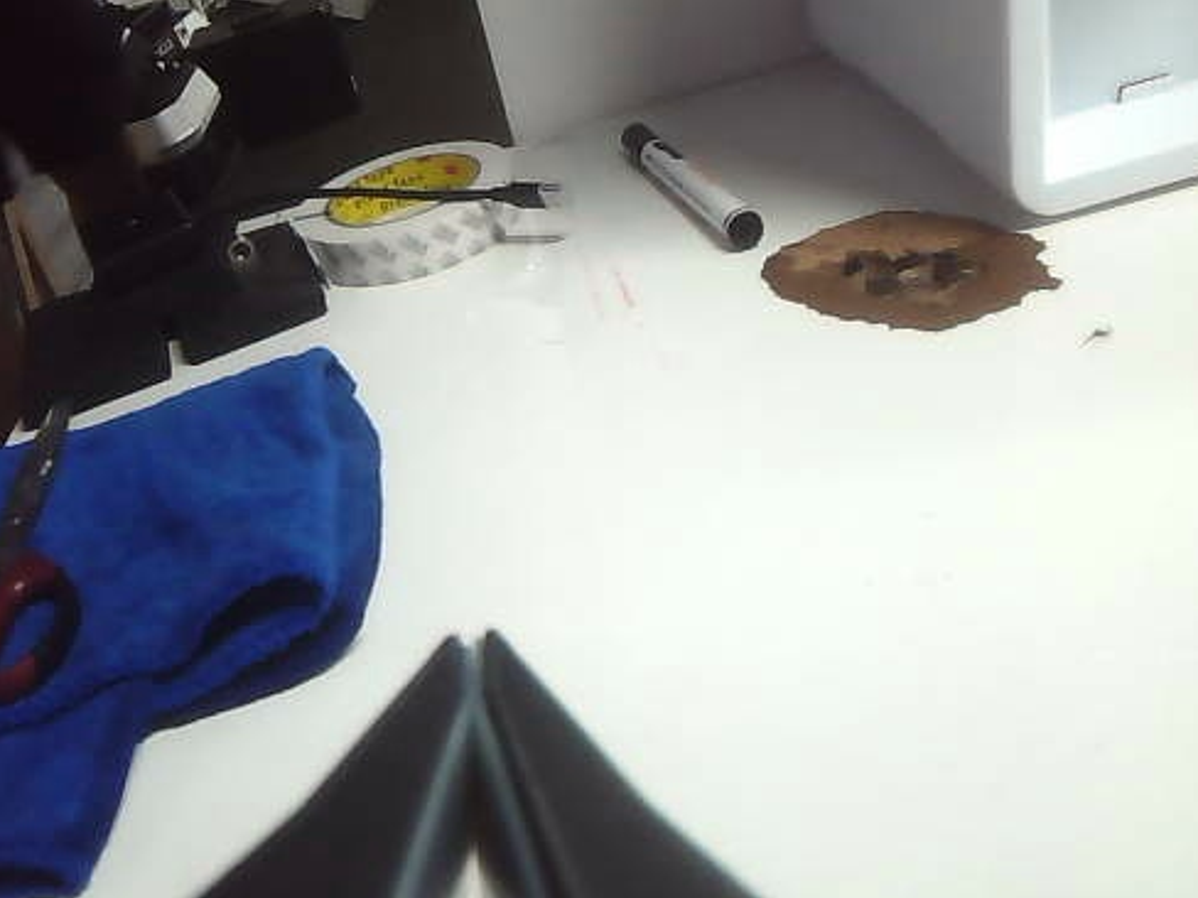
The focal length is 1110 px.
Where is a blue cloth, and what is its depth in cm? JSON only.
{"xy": [209, 523], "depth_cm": 36.0}
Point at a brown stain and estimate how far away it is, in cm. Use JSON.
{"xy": [902, 268], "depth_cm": 42.6}
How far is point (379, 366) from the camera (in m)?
0.483
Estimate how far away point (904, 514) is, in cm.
32.1
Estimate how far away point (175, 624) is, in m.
0.333
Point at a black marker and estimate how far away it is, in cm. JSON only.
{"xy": [646, 150], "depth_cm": 56.4}
